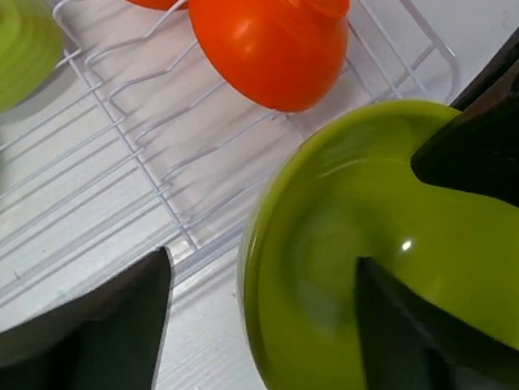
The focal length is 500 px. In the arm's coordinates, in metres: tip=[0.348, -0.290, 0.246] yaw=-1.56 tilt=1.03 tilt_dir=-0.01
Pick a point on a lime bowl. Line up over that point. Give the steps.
Lime bowl: at (349, 199)
Where the gripper would land: (262, 265)
Error right in the picture: about 0.032 m
Error up in the picture: about 0.028 m
Picture right, in the arm's axes = (cos(yaw), sin(yaw)) = (cos(-1.56), sin(-1.56)) = (0.011, -1.000)
Picture up, in the arm's axes = (-sin(yaw), cos(yaw)) = (1.000, 0.011)
Move = error right * picture right + error up * picture up = 0.032 * (0.011, -1.000) + 0.028 * (1.000, 0.011) = (0.028, -0.032) m
Goal = tip + move = (0.348, -0.290) + (0.028, -0.032) = (0.376, -0.322) m
Distance to move = sqrt(0.028^2 + (-0.032)^2) = 0.043 m
Lined up to begin with (within 0.02 m)? 0.043 >= 0.02, so no
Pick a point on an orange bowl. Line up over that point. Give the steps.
Orange bowl: at (268, 7)
Where the gripper would land: (262, 265)
Error right in the picture: about -0.001 m
Error up in the picture: about 0.146 m
Picture right, in the arm's axes = (cos(yaw), sin(yaw)) = (cos(-1.56), sin(-1.56)) = (0.011, -1.000)
Picture up, in the arm's axes = (-sin(yaw), cos(yaw)) = (1.000, 0.011)
Move = error right * picture right + error up * picture up = -0.001 * (0.011, -1.000) + 0.146 * (1.000, 0.011) = (0.146, 0.003) m
Goal = tip + move = (0.348, -0.290) + (0.146, 0.003) = (0.494, -0.287) m
Distance to move = sqrt(0.146^2 + 0.003^2) = 0.146 m
Lined up to begin with (within 0.02 m)? 0.146 >= 0.02, so no
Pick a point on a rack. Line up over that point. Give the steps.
Rack: at (137, 154)
Where the gripper would land: (262, 265)
Error right in the picture: about -0.099 m
Error up in the picture: about 0.089 m
Picture right, in the arm's axes = (cos(yaw), sin(yaw)) = (cos(-1.56), sin(-1.56)) = (0.011, -1.000)
Picture up, in the arm's axes = (-sin(yaw), cos(yaw)) = (1.000, 0.011)
Move = error right * picture right + error up * picture up = -0.099 * (0.011, -1.000) + 0.089 * (1.000, 0.011) = (0.088, 0.100) m
Goal = tip + move = (0.348, -0.290) + (0.088, 0.100) = (0.436, -0.190) m
Distance to move = sqrt(0.088^2 + 0.100^2) = 0.133 m
Lined up to begin with (within 0.02 m)? 0.133 >= 0.02, so no
